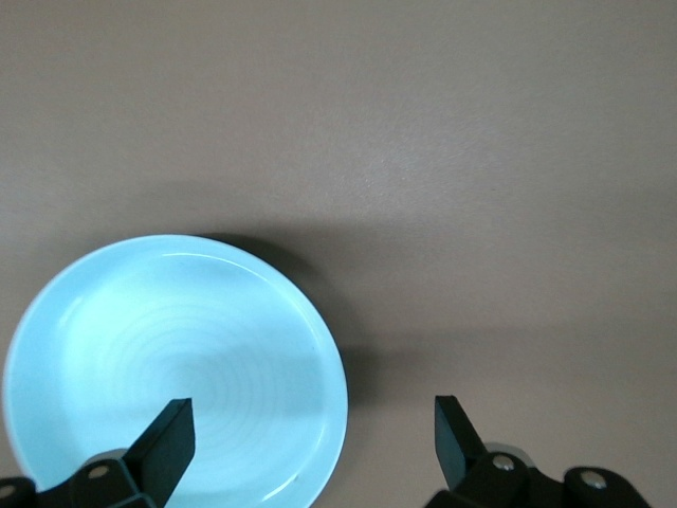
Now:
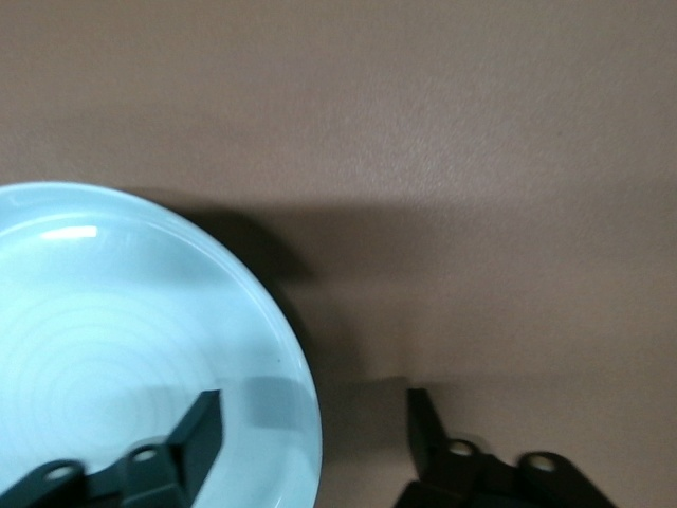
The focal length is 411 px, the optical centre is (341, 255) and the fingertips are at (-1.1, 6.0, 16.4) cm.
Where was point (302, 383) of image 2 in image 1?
[330, 357]
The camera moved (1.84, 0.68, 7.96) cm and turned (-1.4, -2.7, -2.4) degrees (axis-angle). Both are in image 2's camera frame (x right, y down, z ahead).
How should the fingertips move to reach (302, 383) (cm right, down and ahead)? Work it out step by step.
In image 1: (330, 357)
Lens distortion: small
With the camera's turn undone = (330, 357) rotated by (1.4, 2.7, 2.4) degrees = (345, 346)
Parallax in x = 345 - 302 = 43 px
Pixels from centre = 345 - 341 = 4 px
Depth = (focal length × move right - pixels from centre × move ahead) / parallax = (411 × 1.84 - 4 × 7.96) / 43 = (756.24 - 31.84) / 43 = 724.4 / 43 = 16.8 cm
Right of the camera = (x - centre x) × depth / focal length = (302 - 341) × 16.8 / 411 = -1.6 cm
Down from the camera = (y - centre y) × depth / focal length = (383 - 255) × 16.8 / 411 = 5.2 cm
From the fingertips = (right, down, depth) - fingertips = (-1.6, 5.2, 16.8) - (-1.1, 6.0, 16.4) = (-0.5, -0.8, 0.4) cm
Is that point where the fingertips would close? maybe
